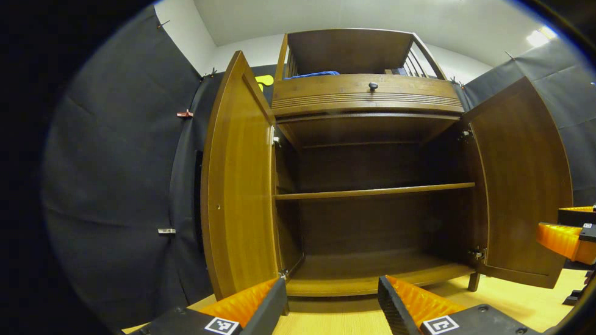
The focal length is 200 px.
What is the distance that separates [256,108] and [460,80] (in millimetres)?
1657

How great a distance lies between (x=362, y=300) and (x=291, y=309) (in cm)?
22.3

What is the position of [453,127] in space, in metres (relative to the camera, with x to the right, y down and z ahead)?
(0.466, -0.158, 0.450)

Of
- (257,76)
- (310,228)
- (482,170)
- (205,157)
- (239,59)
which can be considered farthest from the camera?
(257,76)

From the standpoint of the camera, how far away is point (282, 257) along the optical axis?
46.8 cm

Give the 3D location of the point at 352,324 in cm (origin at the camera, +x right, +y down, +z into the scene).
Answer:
(11.5, 43.7, 31.5)

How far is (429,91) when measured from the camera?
17.48 inches

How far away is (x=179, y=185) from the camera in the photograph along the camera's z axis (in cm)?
89.5

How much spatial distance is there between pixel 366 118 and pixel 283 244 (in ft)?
1.50

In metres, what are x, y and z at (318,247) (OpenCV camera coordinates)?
(0.077, 0.381, 0.755)

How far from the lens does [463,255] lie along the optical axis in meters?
0.37

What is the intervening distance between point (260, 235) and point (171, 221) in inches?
30.15

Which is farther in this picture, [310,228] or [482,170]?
[310,228]

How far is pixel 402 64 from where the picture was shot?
2.597 feet

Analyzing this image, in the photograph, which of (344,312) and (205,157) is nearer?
(205,157)

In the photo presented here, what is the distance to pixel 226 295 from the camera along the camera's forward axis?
16.6cm

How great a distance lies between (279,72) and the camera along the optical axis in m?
0.61

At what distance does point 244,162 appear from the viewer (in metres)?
0.31

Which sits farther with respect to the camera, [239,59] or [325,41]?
[325,41]

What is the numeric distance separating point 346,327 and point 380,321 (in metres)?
0.09

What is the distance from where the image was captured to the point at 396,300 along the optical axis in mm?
83

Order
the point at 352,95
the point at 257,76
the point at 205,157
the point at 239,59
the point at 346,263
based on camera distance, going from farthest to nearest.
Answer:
1. the point at 257,76
2. the point at 346,263
3. the point at 352,95
4. the point at 239,59
5. the point at 205,157

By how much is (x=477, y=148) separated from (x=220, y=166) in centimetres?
55.9
